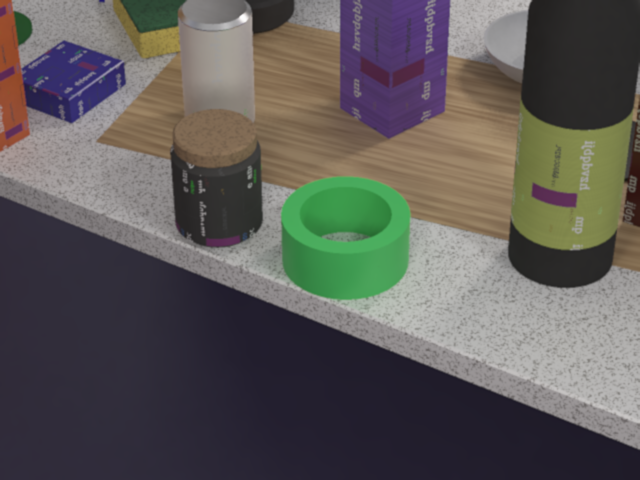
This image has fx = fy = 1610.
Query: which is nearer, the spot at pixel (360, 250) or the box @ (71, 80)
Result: spot at pixel (360, 250)
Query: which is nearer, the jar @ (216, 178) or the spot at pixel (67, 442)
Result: jar @ (216, 178)
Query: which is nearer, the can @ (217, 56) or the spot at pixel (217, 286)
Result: can @ (217, 56)
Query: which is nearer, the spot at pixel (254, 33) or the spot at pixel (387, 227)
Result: spot at pixel (387, 227)
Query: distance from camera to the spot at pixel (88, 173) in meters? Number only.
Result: 1.46
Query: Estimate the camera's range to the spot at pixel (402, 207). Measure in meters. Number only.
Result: 1.33
